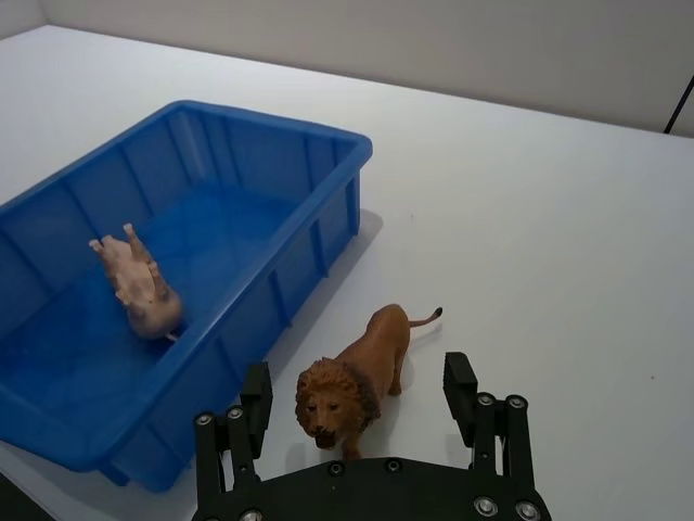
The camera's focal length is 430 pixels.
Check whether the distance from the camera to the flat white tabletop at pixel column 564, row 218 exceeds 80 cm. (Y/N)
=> N
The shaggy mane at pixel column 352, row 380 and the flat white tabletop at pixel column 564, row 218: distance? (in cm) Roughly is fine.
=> 24 cm
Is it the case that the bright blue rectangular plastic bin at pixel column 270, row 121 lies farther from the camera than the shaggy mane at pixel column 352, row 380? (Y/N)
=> Y
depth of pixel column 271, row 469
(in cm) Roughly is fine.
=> 21 cm
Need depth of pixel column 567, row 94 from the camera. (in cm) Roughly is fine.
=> 43 cm
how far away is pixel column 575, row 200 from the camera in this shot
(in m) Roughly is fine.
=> 0.34 m
